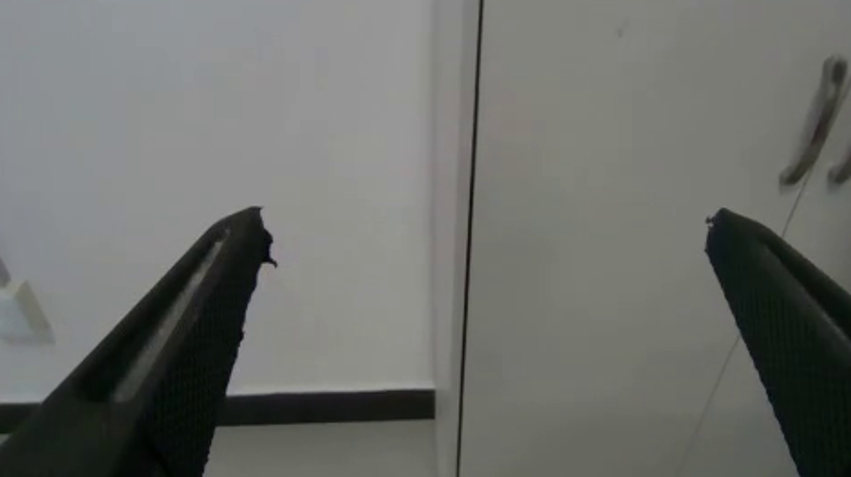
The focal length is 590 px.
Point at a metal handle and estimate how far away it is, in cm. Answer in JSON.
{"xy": [828, 98], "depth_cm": 40.8}
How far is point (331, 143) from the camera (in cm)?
71.4
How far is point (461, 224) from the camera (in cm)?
44.5
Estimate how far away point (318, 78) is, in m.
0.671
